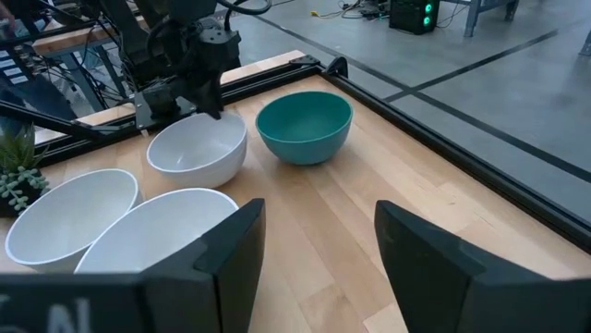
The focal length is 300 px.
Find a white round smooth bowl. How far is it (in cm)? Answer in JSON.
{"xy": [196, 153], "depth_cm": 50.5}
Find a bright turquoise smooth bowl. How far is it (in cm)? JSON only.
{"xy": [305, 120], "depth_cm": 53.4}
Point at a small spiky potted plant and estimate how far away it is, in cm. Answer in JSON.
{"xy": [23, 183], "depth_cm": 45.8}
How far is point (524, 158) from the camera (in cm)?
169.8
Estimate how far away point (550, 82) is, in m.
2.25
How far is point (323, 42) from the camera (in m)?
3.58
